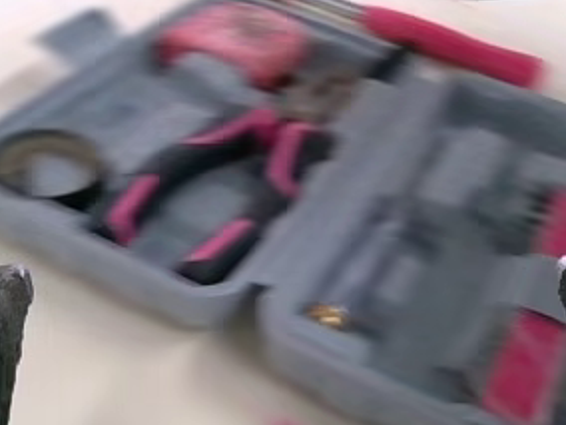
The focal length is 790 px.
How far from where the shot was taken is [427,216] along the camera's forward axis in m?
0.28

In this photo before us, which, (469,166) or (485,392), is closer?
(485,392)

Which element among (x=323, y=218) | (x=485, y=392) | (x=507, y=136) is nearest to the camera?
(x=485, y=392)

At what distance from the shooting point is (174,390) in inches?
8.65

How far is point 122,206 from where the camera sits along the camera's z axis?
0.837 feet

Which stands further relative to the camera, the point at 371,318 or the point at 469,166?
the point at 469,166

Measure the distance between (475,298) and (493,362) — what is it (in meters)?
0.04

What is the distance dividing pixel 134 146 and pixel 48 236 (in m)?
0.06

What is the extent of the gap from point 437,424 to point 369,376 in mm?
21

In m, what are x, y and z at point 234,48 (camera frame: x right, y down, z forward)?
(-0.022, -0.074, 0.355)

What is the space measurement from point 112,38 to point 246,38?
0.200ft

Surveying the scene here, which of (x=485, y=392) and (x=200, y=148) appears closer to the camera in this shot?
(x=485, y=392)

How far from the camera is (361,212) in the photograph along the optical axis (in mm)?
271

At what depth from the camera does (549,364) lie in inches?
8.98

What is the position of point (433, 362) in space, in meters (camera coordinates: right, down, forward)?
(0.045, 0.045, 0.238)

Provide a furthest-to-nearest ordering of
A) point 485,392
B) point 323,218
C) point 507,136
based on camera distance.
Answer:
point 507,136
point 323,218
point 485,392

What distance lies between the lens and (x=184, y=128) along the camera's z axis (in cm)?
30.7

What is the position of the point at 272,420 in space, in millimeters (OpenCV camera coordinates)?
(-3, 57, 217)

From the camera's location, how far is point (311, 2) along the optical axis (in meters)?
0.43

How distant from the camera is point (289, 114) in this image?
12.56 inches

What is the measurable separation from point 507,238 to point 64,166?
15.9cm

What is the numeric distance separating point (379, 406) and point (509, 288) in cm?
6.7

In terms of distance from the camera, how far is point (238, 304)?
24.1 cm
